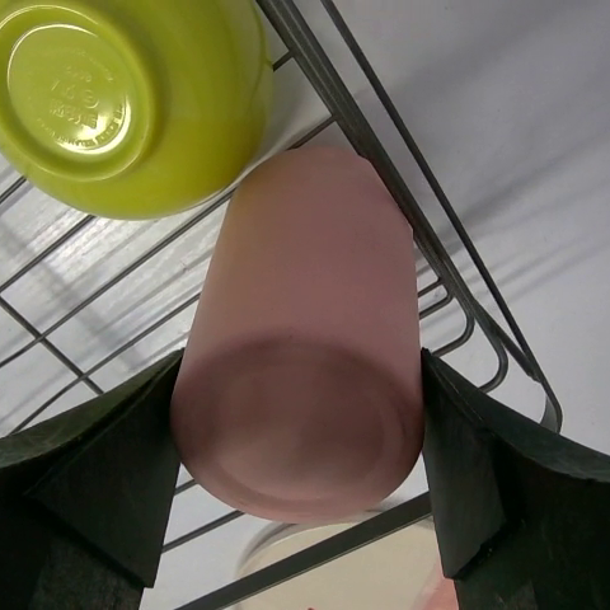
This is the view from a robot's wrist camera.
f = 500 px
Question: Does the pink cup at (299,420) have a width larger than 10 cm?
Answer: No.

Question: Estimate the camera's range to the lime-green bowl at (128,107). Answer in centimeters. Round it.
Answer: 15 cm or so.

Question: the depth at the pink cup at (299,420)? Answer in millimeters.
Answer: Depth: 116 mm.

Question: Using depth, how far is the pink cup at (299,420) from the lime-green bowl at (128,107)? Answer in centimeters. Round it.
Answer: About 11 cm apart.

